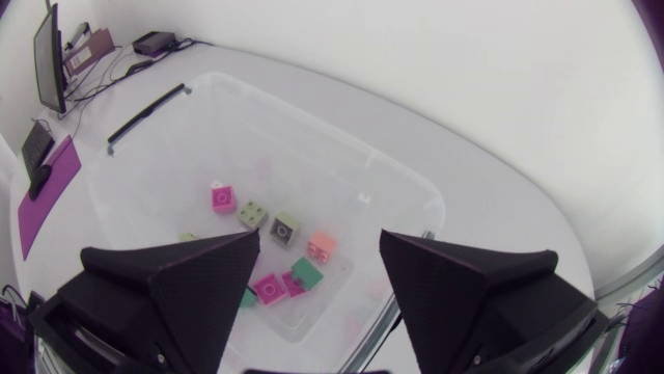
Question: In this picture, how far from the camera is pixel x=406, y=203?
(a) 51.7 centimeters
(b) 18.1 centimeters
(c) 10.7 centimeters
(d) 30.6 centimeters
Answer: (b) 18.1 centimeters

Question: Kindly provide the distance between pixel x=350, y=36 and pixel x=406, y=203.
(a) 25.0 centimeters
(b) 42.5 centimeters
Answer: (b) 42.5 centimeters

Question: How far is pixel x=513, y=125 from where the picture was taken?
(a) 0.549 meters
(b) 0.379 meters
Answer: (b) 0.379 meters

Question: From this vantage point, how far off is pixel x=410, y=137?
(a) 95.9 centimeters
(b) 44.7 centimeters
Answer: (b) 44.7 centimeters

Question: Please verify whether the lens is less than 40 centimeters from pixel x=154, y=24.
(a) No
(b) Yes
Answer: (a) No

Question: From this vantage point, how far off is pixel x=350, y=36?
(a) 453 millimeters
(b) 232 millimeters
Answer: (a) 453 millimeters

